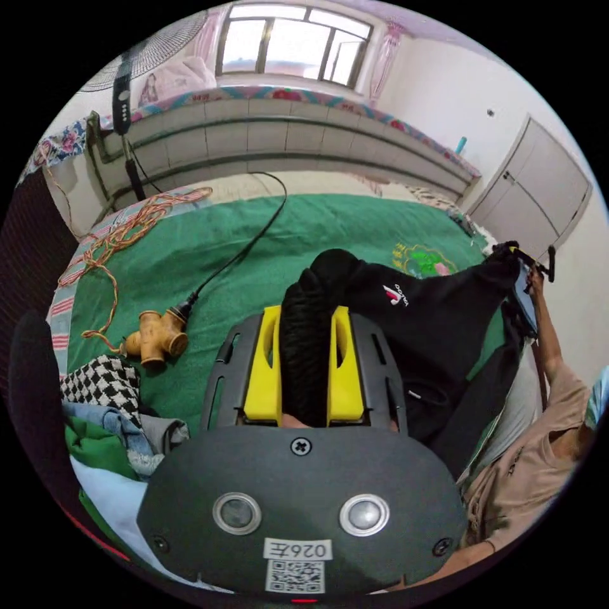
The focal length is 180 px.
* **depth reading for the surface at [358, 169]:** 1139 mm.
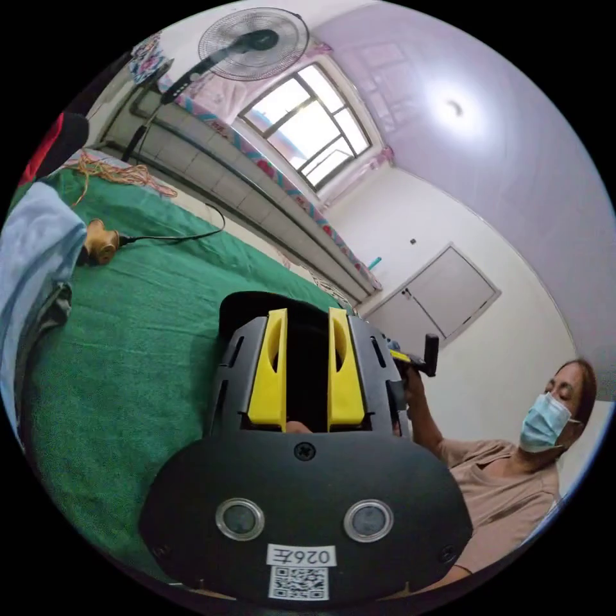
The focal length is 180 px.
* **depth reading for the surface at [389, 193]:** 3405 mm.
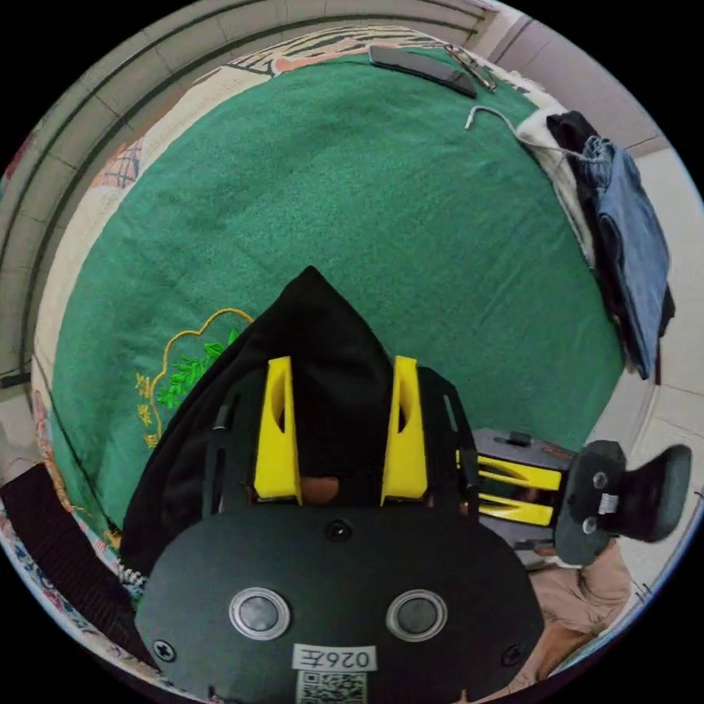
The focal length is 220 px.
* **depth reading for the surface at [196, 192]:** 175 mm.
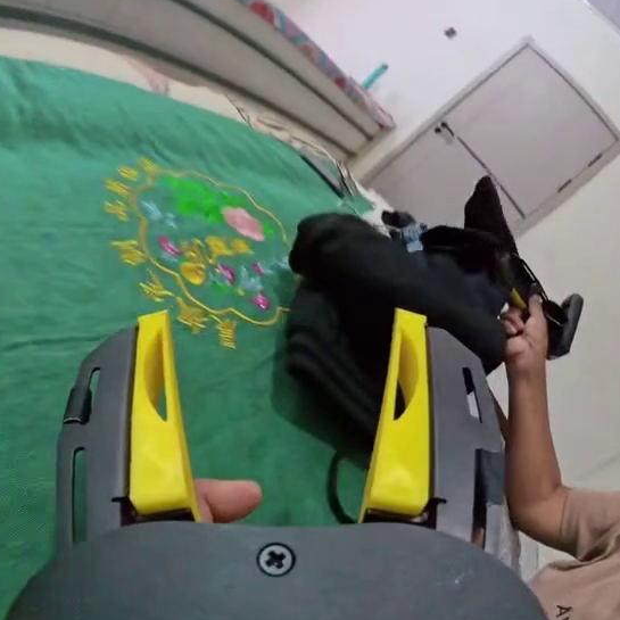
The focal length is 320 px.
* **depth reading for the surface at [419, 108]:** 2504 mm.
